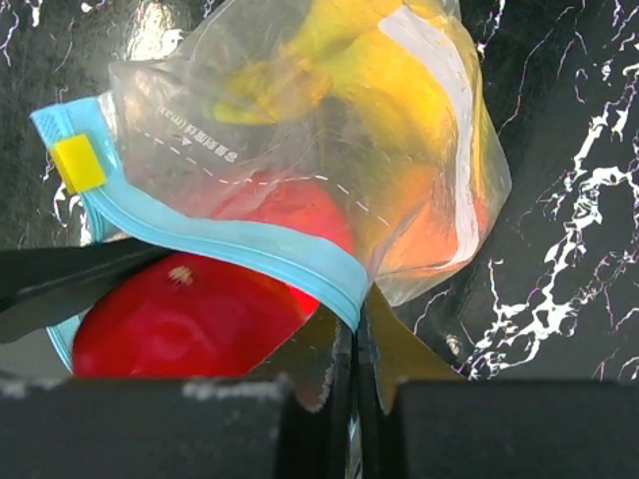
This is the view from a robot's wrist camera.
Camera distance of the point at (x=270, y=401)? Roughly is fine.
0.04 metres

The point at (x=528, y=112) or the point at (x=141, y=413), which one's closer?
The point at (x=141, y=413)

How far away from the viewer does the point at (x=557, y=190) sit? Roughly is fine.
0.37 metres

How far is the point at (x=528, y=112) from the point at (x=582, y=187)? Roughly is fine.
0.07 metres

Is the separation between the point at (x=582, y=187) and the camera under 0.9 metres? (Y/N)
Y

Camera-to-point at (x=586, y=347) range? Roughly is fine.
0.41 metres

